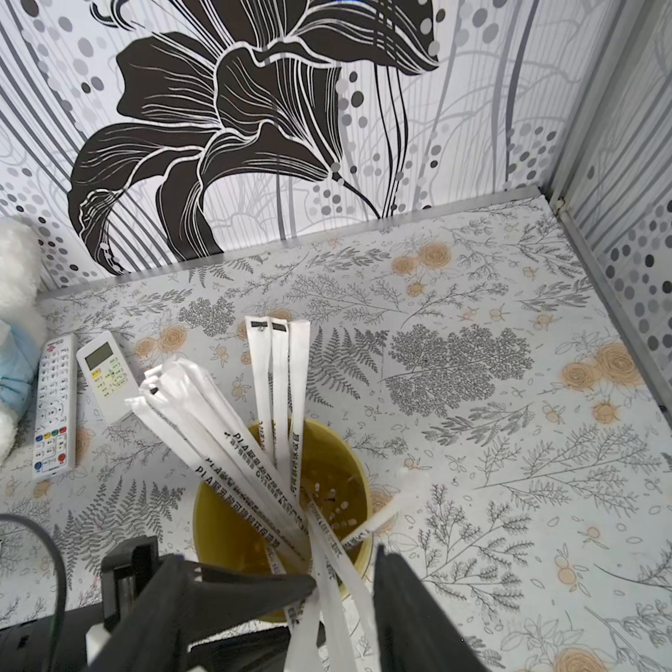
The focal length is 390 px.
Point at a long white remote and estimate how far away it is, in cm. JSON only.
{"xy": [57, 386], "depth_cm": 50.7}
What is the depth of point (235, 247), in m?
0.605
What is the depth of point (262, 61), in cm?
41.1
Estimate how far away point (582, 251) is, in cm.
49.8
